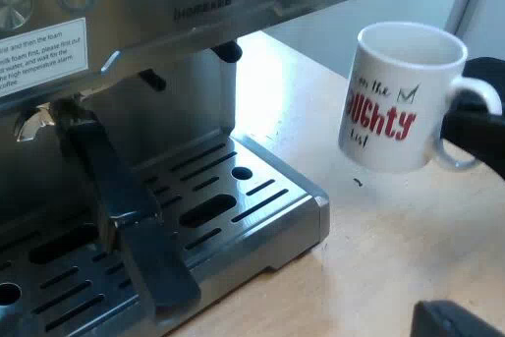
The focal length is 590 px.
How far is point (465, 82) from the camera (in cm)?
42.3
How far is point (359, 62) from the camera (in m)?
0.451
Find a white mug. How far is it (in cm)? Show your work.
Pixel: (407, 81)
Edges: (411, 170), (438, 28)
Span in the image = √((438 − 411)² + (170 − 28)²) = 145 px
Real span ≈ 11.0 cm
Distance from the camera = focal length × real span ÷ span in the image = 590 × 11.0 ÷ 145 = 44.8 cm
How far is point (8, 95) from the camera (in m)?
0.245
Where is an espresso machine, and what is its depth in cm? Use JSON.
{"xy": [115, 125], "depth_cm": 45.5}
